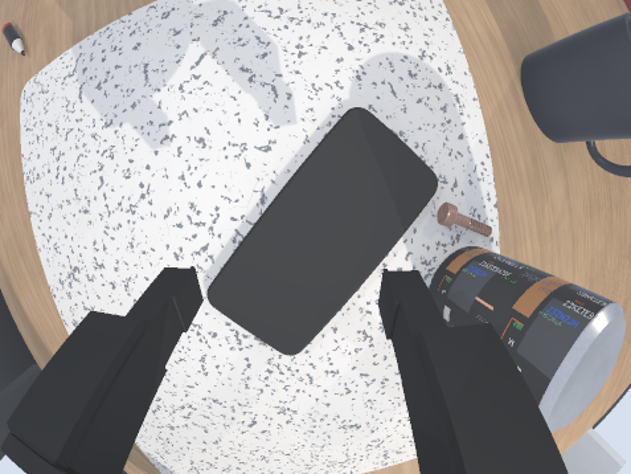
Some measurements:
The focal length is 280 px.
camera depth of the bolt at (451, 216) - 6.2 inches
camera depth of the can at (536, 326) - 3.3 inches
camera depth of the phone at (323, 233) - 6.3 inches
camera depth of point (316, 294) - 6.6 inches
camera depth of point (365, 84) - 6.1 inches
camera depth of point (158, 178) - 6.1 inches
